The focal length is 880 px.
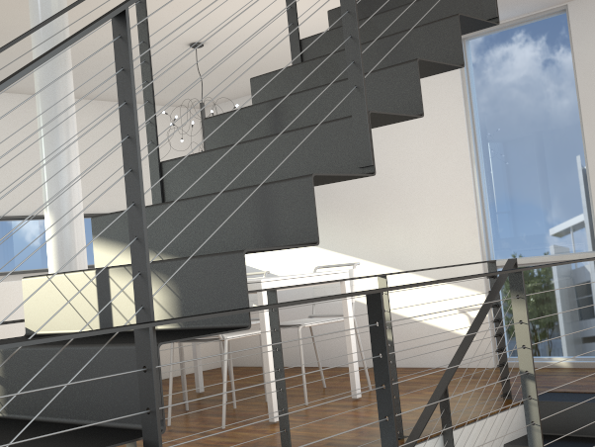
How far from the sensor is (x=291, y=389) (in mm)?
5668

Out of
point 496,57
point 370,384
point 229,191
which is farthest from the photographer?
point 496,57

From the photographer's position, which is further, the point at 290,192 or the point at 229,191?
the point at 229,191

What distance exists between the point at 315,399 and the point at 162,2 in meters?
2.40

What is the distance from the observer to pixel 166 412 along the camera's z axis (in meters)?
5.22

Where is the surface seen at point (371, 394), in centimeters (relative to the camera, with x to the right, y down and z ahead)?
(43, 99, 512)

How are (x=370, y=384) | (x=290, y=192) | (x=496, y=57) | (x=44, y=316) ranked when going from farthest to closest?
(x=496, y=57), (x=370, y=384), (x=44, y=316), (x=290, y=192)

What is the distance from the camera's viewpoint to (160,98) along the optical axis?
6920 millimetres

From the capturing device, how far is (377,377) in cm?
213

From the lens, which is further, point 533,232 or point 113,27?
point 533,232

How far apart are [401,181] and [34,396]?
4.37m

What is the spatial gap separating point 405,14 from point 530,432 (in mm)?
1462

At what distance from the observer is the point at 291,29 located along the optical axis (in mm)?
3427

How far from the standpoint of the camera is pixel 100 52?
5375 millimetres

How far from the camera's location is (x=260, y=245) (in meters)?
2.19

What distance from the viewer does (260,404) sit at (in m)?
5.15

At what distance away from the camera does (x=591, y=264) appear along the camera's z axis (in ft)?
17.4

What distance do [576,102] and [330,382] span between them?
2372 millimetres

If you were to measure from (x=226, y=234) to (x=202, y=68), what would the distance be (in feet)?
13.0

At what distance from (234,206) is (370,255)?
415cm

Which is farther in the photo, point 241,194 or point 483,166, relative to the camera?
point 483,166

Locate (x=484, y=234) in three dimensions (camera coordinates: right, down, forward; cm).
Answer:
(123, 7, 571)

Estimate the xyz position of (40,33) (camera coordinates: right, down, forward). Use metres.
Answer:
(-1.01, -0.75, 3.44)
